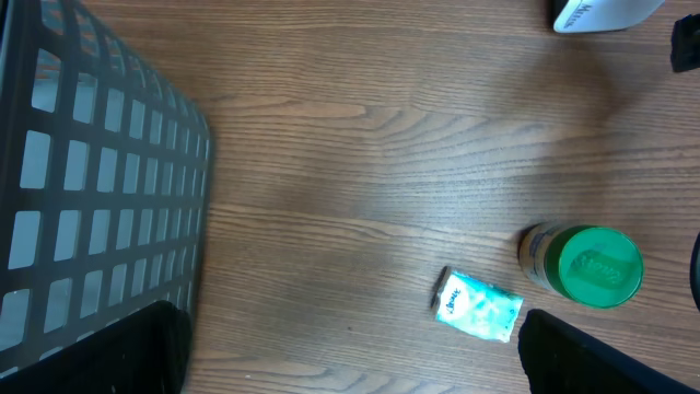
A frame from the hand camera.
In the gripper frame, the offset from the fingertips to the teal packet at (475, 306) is 12.0 cm right, 17.3 cm down and 19.1 cm forward.
